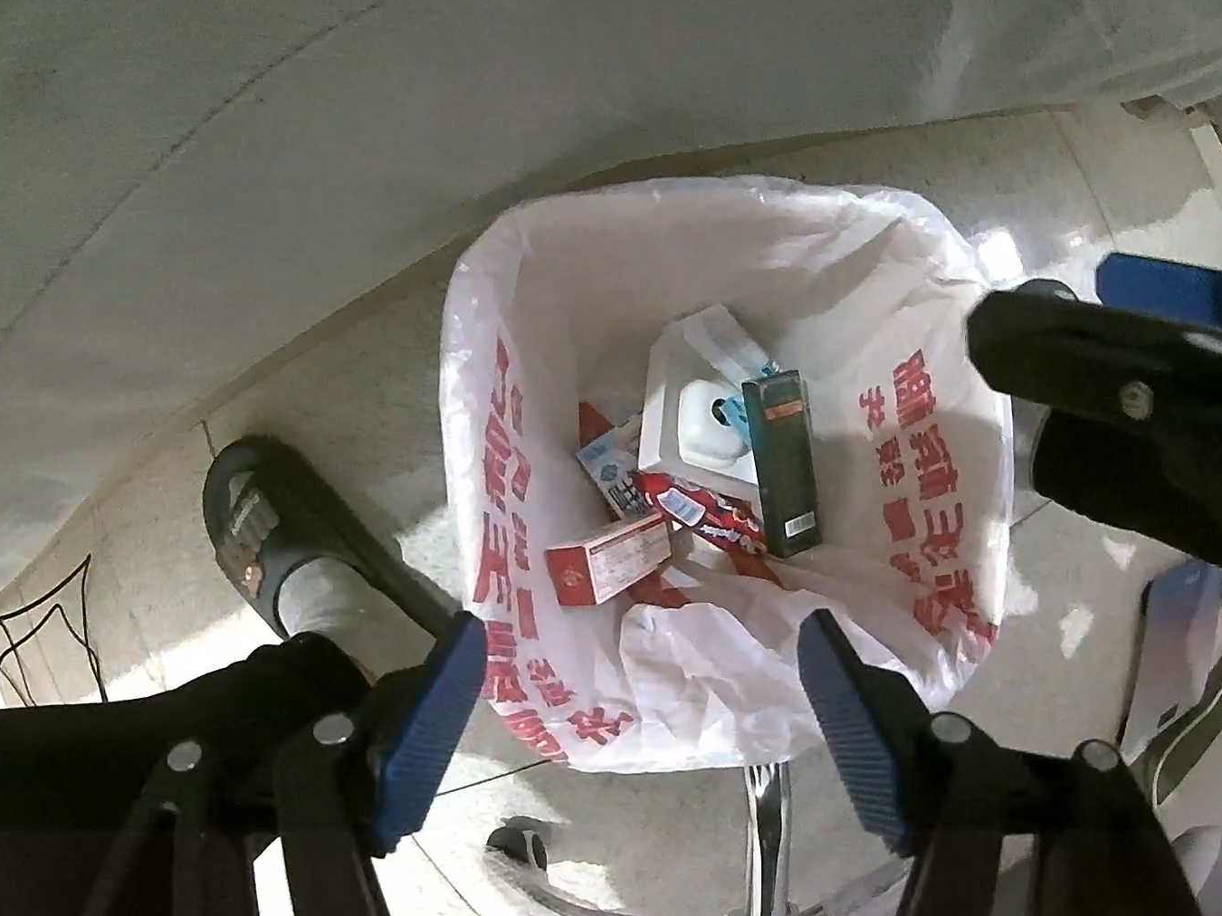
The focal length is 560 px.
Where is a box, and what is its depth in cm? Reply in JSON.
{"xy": [594, 567], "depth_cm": 28.1}
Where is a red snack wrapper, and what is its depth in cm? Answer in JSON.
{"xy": [725, 522], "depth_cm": 36.8}
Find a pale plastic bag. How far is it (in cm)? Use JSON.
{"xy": [861, 290], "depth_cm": 25.6}
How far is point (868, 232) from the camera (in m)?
0.204
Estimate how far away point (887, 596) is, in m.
0.270
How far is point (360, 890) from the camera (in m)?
0.048
